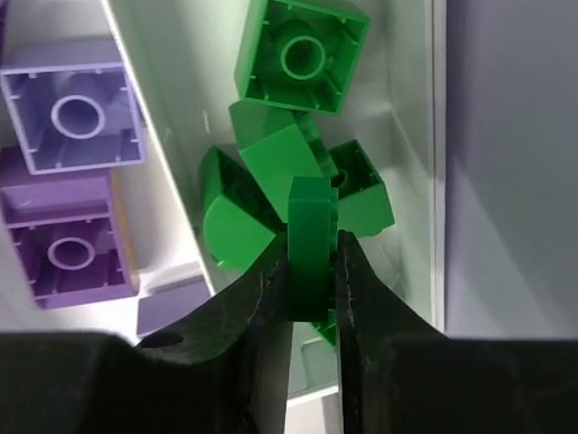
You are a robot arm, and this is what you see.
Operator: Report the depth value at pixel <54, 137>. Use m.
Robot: The scene depth at pixel <54, 137> is 0.150 m.
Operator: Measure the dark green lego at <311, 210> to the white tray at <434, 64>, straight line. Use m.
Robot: From the dark green lego at <311, 210> to the white tray at <434, 64> it is 0.057 m.
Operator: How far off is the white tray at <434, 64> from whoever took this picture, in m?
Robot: The z-distance from the camera to the white tray at <434, 64> is 0.139 m.
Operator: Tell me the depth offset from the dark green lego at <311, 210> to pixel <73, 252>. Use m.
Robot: Along the optical axis, pixel <73, 252> is offset behind the dark green lego at <311, 210> by 0.050 m.
